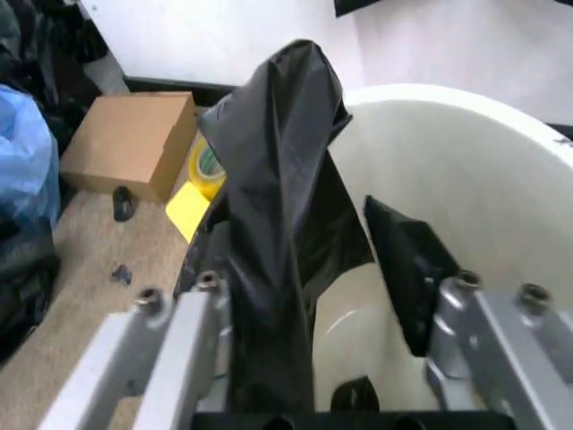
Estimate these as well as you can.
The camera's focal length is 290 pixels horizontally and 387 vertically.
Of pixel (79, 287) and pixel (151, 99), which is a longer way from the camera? pixel (151, 99)
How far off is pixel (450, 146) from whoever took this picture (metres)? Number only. 0.206
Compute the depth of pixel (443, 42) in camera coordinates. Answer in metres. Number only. 0.389
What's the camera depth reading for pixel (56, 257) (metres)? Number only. 0.586
